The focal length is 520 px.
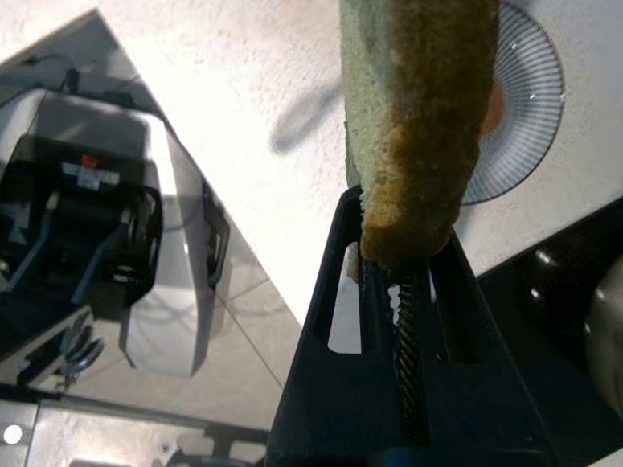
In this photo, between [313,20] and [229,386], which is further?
[229,386]

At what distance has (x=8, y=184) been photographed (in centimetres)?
110.6

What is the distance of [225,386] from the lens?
4.863ft

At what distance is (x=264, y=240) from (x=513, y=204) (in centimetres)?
25.3

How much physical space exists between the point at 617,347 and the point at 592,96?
0.798ft

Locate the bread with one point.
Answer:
(411, 98)

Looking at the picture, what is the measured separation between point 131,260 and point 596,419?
974 mm

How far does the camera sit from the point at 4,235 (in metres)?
1.125

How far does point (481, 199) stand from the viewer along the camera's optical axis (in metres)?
0.486

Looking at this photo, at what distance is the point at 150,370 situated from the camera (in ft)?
4.164

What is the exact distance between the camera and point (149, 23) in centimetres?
43.3

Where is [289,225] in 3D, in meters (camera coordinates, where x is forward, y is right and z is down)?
(0.499, -0.020, -0.007)

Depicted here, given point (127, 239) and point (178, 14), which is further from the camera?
point (127, 239)

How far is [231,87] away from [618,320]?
419mm

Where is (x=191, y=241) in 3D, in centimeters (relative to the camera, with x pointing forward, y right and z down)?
(119.6, -26.8, 2.0)

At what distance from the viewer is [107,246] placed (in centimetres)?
115.3

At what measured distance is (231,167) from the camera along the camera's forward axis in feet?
1.576

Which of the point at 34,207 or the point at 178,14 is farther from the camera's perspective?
the point at 34,207
